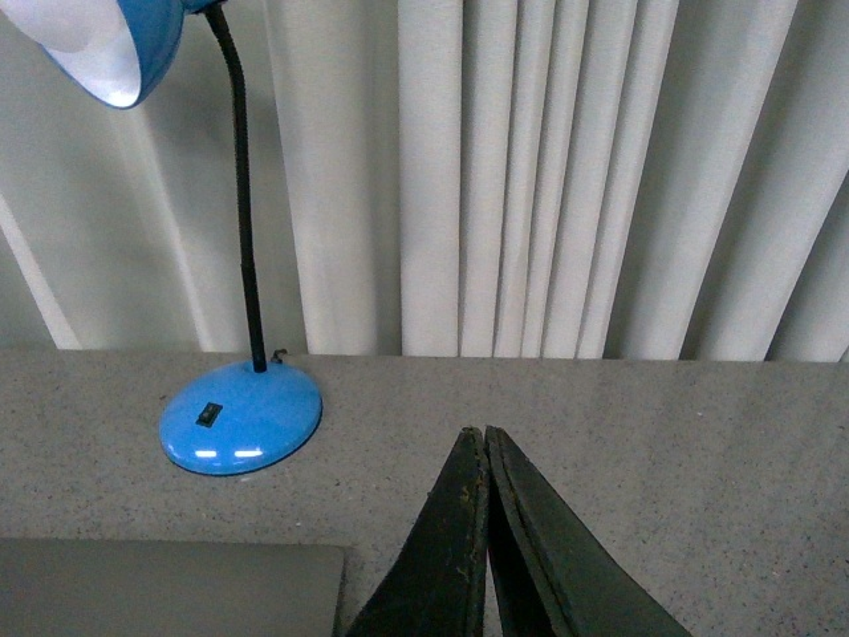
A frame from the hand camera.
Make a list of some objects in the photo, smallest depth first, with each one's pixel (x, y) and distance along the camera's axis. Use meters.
dark gray mat: [65, 588], 0.326 m
blue desk lamp: [239, 417], 0.434 m
white curtain: [659, 179], 0.470 m

